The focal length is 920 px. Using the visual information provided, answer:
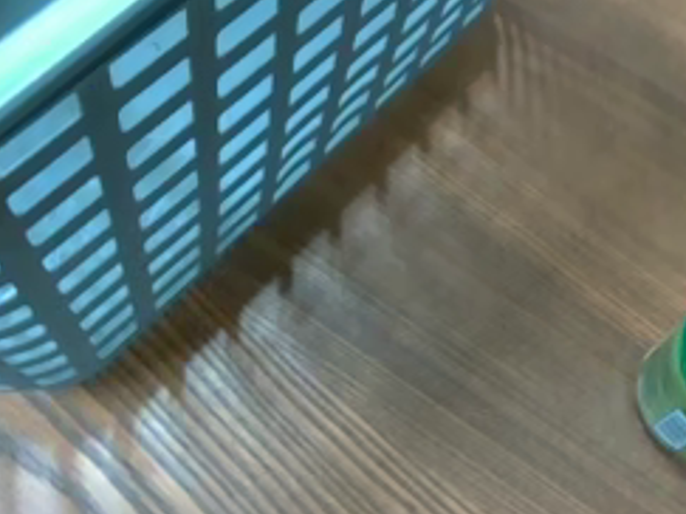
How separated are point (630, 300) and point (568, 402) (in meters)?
0.067

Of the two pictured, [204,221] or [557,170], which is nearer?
[204,221]

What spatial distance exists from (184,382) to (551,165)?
0.228m

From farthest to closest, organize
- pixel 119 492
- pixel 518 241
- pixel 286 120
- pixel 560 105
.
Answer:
1. pixel 560 105
2. pixel 518 241
3. pixel 119 492
4. pixel 286 120

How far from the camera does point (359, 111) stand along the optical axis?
43.7 cm

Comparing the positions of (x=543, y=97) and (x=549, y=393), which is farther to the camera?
(x=543, y=97)

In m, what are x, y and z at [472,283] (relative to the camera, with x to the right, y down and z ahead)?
(0.067, 0.013, 0.470)

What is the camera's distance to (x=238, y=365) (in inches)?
17.55

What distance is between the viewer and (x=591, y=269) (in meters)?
0.476

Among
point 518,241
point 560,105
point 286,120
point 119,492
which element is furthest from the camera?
point 560,105

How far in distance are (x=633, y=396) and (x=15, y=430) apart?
11.44 inches

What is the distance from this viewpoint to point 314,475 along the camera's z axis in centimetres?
42.6

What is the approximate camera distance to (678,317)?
1.535ft

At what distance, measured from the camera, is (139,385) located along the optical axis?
43.9 cm

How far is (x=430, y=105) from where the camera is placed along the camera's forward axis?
1.689 ft

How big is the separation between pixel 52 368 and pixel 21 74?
211mm

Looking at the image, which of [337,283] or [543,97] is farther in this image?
[543,97]

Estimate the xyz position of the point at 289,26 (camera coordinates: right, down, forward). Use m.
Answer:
(-0.017, -0.074, 0.291)

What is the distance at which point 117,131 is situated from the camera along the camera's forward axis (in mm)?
253

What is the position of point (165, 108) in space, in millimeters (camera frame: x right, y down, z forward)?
(-50, -43, 264)

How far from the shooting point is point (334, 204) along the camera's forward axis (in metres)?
0.485

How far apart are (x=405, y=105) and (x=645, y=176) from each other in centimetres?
14.1

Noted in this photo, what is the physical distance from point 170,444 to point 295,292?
9.3 cm
